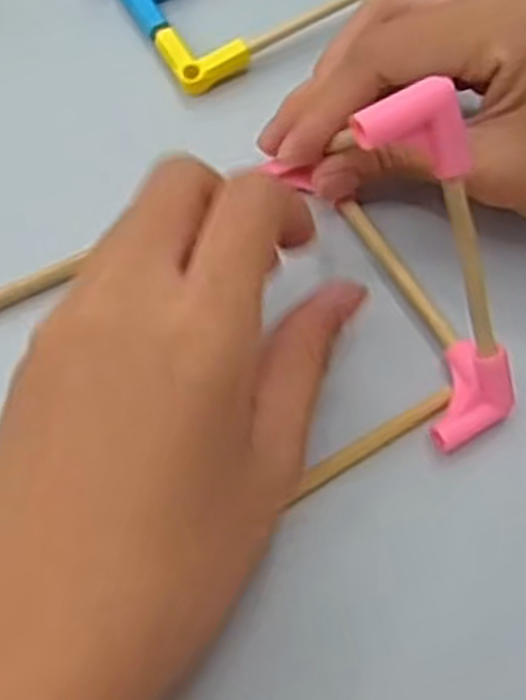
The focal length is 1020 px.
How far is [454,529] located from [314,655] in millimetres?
50

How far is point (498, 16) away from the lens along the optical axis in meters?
0.27

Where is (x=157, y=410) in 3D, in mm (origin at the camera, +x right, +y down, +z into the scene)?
(-22, 12, 213)

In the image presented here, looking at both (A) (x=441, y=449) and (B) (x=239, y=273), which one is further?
(A) (x=441, y=449)

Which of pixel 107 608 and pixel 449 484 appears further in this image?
pixel 449 484

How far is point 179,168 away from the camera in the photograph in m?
0.26

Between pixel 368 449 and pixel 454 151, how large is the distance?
0.10m

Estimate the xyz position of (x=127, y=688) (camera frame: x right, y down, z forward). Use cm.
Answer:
(-2.7, 6.7, 21.6)

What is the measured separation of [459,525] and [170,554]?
0.322 ft

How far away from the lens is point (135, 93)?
1.143 ft

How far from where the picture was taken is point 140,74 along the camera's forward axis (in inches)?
13.76

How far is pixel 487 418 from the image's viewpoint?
286 millimetres

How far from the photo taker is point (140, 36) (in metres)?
0.35

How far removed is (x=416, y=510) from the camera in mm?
286

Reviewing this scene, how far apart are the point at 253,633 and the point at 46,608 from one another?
0.08m

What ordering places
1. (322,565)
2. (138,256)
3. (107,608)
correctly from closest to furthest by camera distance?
(107,608) < (138,256) < (322,565)

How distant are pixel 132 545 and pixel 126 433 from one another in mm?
22

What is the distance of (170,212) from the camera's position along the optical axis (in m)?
0.24

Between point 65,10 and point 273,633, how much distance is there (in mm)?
226

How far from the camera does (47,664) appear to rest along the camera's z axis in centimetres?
21.0

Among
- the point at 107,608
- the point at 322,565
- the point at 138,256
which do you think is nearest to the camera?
the point at 107,608

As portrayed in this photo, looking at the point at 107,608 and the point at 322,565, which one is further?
the point at 322,565

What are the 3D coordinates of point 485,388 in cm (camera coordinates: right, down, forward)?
(6.2, 1.0, 28.5)
